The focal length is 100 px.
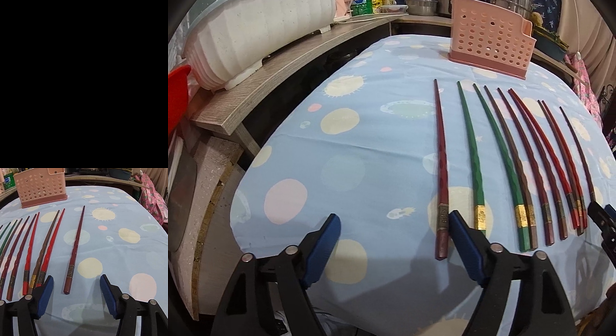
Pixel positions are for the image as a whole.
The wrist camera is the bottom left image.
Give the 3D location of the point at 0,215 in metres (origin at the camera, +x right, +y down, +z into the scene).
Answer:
(-0.366, -0.167, 0.306)

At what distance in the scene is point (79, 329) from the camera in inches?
3.37

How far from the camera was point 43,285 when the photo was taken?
0.09m

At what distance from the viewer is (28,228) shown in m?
0.21

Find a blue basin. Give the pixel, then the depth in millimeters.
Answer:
[120,173], 625 millimeters

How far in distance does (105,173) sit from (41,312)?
1.07m

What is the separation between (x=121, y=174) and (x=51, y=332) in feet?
3.32

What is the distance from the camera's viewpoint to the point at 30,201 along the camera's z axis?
11.75 inches

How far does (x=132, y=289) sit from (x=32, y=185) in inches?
15.39

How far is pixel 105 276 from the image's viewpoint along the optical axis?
0.11 m

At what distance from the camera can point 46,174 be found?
0.773 ft

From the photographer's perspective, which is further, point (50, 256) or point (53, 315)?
point (50, 256)

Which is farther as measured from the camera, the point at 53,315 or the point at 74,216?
the point at 74,216

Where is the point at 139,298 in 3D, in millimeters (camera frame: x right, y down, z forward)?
(73, 60, 105)

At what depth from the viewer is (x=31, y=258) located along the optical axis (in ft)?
0.49

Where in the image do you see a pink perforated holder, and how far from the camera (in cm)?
[39,186], 26.2 cm

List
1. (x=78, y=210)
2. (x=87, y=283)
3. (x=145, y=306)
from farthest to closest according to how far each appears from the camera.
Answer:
(x=78, y=210) → (x=87, y=283) → (x=145, y=306)

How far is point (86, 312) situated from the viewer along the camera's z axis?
9.9 cm

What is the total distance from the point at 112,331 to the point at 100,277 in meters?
0.07
